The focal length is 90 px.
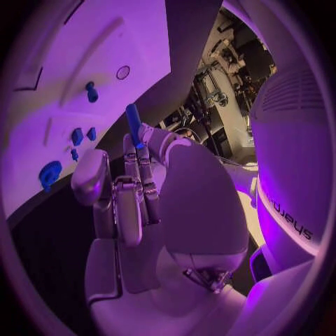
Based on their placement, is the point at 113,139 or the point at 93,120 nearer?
the point at 93,120

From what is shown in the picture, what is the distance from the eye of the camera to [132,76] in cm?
12.8

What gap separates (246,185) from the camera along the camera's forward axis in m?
0.31

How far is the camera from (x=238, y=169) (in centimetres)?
34.8

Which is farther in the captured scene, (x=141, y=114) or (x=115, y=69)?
(x=141, y=114)

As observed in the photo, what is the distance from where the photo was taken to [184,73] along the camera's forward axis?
0.22m

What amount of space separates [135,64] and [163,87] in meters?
0.16

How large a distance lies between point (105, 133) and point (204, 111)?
0.55 meters

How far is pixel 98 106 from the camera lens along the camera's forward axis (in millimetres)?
129

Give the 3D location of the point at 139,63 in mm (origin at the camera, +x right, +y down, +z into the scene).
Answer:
(-42, -132, 111)

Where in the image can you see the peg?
[134,124]

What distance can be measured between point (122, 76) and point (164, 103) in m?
0.29

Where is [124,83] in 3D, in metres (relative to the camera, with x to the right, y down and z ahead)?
(-0.070, -0.115, 0.127)

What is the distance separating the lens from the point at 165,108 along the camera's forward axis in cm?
44.2

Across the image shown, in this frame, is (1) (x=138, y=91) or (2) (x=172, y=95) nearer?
(1) (x=138, y=91)

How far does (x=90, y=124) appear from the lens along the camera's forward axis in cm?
14.7

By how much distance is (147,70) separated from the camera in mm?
137

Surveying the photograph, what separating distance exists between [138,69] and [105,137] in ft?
0.68
